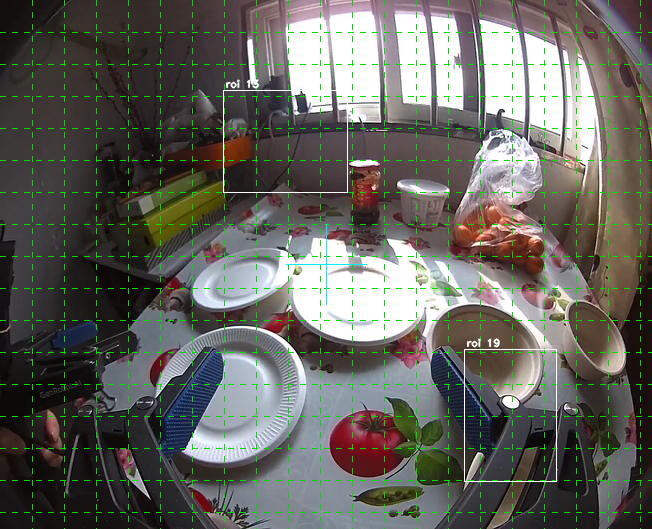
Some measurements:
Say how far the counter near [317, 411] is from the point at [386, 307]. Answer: 164 mm
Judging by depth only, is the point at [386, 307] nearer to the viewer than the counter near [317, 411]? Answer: No
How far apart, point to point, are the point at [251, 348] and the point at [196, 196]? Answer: 473 mm
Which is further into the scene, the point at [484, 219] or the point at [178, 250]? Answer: The point at [178, 250]
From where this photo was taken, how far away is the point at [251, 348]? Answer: 280 mm
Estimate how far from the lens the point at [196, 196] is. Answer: 562 mm
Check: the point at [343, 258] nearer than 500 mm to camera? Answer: Yes
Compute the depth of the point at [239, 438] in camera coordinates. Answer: 189 mm
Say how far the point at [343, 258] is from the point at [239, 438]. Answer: 298 mm
